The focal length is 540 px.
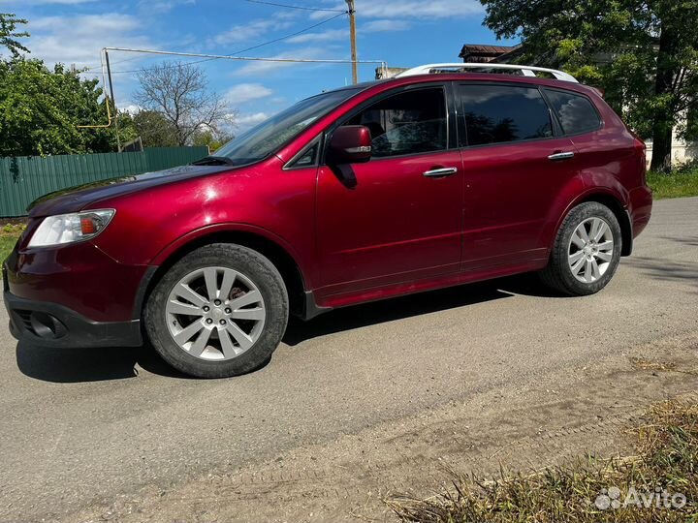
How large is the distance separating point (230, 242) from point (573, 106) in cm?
319

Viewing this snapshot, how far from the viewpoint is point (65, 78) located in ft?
83.6

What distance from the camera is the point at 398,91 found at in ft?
12.6

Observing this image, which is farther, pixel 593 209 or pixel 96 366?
pixel 593 209

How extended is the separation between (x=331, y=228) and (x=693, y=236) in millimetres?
6197

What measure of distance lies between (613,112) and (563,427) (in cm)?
335

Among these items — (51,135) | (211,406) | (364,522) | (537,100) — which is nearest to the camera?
(364,522)

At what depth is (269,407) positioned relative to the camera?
9.64 ft

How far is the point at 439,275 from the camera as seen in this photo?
13.1 ft

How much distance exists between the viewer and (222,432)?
2686 millimetres

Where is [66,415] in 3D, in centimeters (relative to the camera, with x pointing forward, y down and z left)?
(294, 83, 153)

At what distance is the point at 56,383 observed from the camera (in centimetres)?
337

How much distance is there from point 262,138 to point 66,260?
1.62 meters

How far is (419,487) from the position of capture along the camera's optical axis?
7.04 ft

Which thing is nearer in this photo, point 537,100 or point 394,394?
point 394,394

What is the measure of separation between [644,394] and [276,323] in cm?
209

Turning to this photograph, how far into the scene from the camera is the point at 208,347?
332cm

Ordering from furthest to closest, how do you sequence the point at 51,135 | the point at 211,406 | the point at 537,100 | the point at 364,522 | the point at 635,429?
the point at 51,135, the point at 537,100, the point at 211,406, the point at 635,429, the point at 364,522

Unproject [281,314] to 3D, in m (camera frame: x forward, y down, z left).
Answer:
(3.38, 0.33, 0.42)

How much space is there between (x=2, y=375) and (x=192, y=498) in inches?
84.0

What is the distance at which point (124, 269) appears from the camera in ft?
9.87

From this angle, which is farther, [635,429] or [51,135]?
[51,135]

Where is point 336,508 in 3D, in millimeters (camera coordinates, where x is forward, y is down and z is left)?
(2059, 940, 46)
